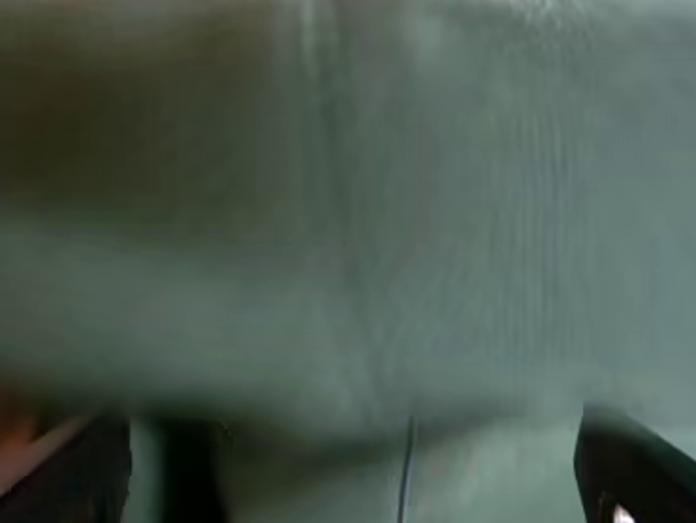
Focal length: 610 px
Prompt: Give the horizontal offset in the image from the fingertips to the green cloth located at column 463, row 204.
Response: My estimate is 0.9 in to the right.

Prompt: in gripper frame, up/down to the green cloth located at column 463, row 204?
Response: It's 0.8 in up.

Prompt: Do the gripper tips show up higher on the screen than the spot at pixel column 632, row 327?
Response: No.

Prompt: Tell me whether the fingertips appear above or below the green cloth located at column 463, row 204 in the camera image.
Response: The fingertips appear below the green cloth located at column 463, row 204 in the camera image.

